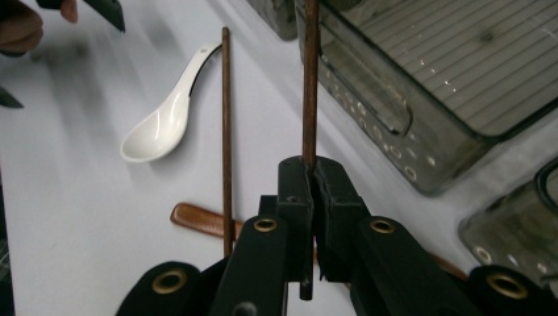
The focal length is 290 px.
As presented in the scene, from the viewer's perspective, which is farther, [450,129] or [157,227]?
[157,227]

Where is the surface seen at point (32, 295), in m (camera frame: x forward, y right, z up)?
(0.189, -0.164, -0.092)

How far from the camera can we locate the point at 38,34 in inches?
10.42

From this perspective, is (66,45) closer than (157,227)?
No

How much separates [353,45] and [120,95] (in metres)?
0.212

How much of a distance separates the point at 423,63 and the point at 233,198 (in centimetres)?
17.6

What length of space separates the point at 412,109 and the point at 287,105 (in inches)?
4.13

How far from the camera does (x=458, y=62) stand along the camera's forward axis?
216mm

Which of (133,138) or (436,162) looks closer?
(436,162)

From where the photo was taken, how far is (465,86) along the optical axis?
0.206m

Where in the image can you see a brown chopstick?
[311,79]

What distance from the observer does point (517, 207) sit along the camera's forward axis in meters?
0.113

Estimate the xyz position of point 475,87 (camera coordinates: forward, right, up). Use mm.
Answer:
(204, 142, 51)

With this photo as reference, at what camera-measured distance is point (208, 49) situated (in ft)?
0.819

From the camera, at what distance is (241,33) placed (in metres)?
0.268

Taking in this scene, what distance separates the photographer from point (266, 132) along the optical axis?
8.50 inches

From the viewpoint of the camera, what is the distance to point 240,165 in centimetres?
20.7

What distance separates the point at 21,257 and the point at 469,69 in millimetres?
354
